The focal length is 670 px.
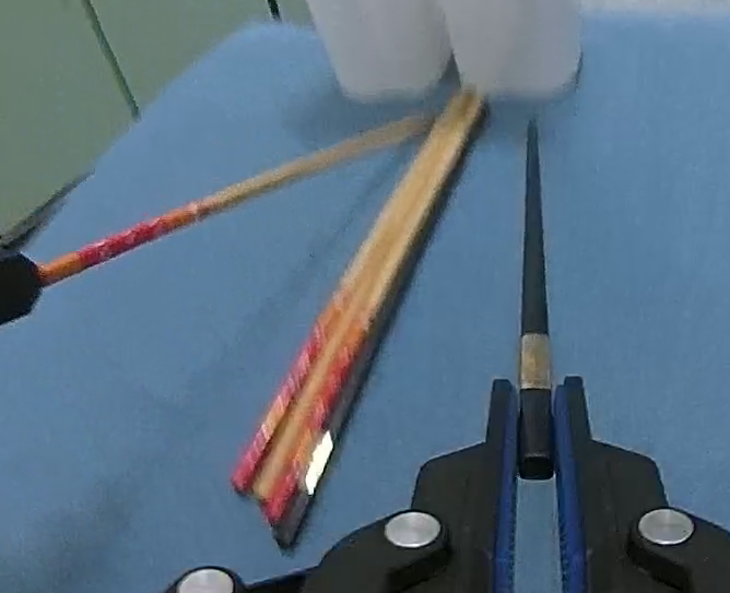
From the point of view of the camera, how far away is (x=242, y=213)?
0.337 meters

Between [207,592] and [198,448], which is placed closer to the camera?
[207,592]

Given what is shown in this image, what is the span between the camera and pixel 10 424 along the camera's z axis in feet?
0.935

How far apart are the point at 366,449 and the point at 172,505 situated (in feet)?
0.249

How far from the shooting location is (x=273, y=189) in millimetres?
341

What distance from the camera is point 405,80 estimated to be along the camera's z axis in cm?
35.9

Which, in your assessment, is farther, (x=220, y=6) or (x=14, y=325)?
(x=220, y=6)

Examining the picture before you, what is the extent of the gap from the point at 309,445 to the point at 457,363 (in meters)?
0.059

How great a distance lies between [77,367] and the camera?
0.972ft

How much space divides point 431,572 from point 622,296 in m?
0.175

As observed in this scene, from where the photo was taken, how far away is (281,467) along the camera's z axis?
0.725 ft

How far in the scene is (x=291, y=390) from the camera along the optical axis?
0.794 feet

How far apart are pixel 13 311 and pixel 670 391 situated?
0.660 feet

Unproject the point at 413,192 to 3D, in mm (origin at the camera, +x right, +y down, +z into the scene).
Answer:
(21, -46, 297)

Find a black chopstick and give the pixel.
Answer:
(530, 235)

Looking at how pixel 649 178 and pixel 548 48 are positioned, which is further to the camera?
pixel 548 48

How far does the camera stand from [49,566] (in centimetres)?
22.4

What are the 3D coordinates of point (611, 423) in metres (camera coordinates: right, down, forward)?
(0.075, 0.041, 0.197)
